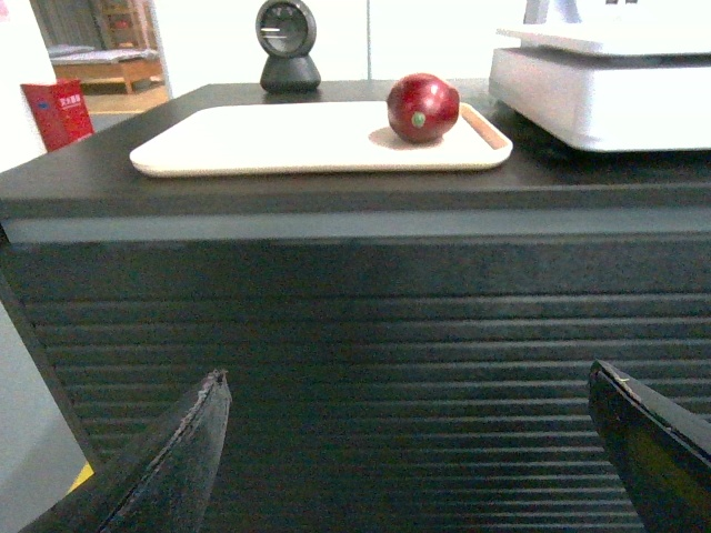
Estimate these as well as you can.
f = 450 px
Operator: Which is closer to where the photo was taken from, point (518,396) or point (548,496)? Format: JSON
Robot: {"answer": "point (518,396)"}
Operator: What distance separates point (62,403) from the camera, in cm? Format: JSON
Robot: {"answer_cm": 41.2}
Operator: Where in the image do you see the counter, and how far from the camera (in cm)? Format: JSON
Robot: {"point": [332, 199], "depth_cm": 31.5}
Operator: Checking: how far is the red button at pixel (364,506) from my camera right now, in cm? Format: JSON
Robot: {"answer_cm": null}
Operator: Find a dark red mango. Give the pixel, then the depth in cm. Format: JSON
Robot: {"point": [422, 108], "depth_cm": 36.6}
